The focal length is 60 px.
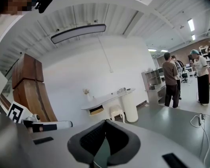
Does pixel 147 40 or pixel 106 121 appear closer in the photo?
pixel 106 121

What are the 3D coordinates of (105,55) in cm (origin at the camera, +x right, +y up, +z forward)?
(-0.2, 81.2, 164.3)

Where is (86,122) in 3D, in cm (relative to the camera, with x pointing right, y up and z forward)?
(-50.9, -100.0, 135.5)

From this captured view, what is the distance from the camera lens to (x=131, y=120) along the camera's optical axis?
3.713ft

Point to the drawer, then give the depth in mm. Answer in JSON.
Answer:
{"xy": [95, 110], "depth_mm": 989}

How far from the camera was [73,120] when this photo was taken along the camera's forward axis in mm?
1301

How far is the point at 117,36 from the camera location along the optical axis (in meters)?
1.80

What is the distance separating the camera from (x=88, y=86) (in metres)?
1.48

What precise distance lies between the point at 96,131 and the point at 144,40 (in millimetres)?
3443

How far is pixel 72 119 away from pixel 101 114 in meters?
1.09

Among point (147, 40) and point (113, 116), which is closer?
point (113, 116)

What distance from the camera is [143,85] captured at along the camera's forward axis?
5.862 feet

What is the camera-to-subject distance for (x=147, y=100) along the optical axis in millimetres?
1758

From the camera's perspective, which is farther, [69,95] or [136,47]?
[136,47]

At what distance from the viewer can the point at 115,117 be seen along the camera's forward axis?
1.46 metres

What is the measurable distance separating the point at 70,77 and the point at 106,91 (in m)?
1.01

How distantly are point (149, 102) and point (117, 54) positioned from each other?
1892mm

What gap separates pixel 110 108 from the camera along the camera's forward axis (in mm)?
1390
